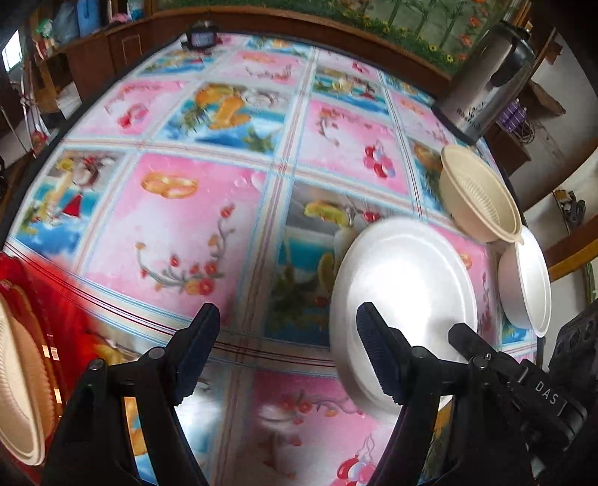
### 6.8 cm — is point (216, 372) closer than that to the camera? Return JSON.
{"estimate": false}

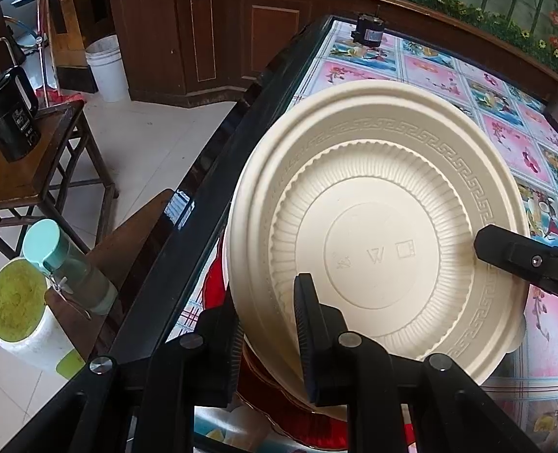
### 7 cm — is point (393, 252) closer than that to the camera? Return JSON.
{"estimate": false}

